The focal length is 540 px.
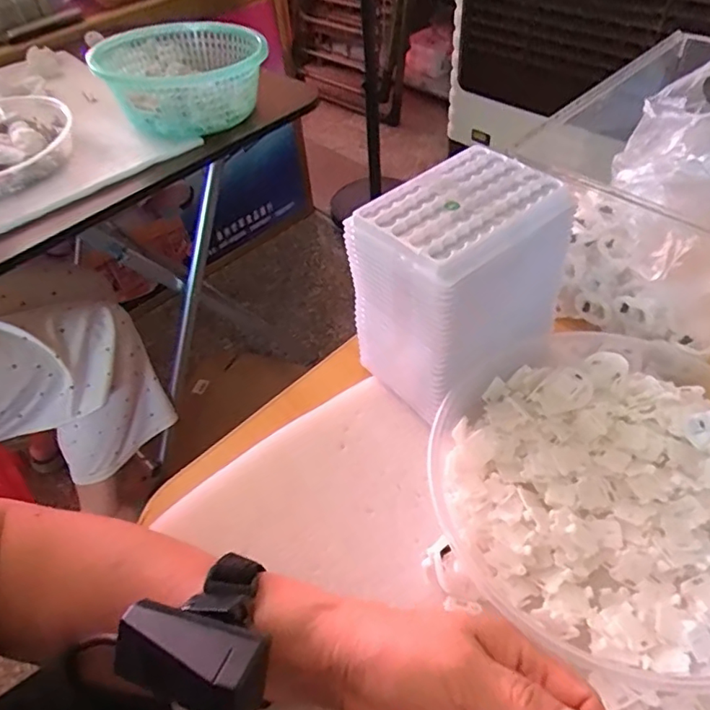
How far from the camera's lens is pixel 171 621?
251mm

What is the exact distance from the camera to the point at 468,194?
0.355 metres

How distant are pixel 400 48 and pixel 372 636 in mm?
2118

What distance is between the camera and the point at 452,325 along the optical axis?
0.337 meters

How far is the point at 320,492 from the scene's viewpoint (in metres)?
0.369

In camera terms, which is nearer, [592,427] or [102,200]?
[592,427]

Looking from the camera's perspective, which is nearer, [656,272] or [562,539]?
[562,539]

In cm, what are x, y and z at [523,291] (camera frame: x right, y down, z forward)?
(11.6, -4.4, 37.3)

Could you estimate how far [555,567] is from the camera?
0.325 metres

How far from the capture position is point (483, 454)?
0.370 meters

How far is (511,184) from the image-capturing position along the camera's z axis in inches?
14.26

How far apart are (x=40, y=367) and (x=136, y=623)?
68.1 centimetres

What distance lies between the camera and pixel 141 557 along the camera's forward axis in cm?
29.8

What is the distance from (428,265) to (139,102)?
0.585 meters

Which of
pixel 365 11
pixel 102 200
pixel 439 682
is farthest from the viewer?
pixel 365 11

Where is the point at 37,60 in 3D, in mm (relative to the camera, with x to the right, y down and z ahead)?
(-559, -517, 951)

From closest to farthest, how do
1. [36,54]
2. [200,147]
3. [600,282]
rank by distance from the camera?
[600,282], [200,147], [36,54]

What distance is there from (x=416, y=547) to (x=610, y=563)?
117 mm

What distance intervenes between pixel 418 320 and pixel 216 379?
109.9 centimetres

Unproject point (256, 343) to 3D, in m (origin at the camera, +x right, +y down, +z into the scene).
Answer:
(-0.269, -0.031, 1.480)

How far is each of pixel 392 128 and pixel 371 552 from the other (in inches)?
77.24

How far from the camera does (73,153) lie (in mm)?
765

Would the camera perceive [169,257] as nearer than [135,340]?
No
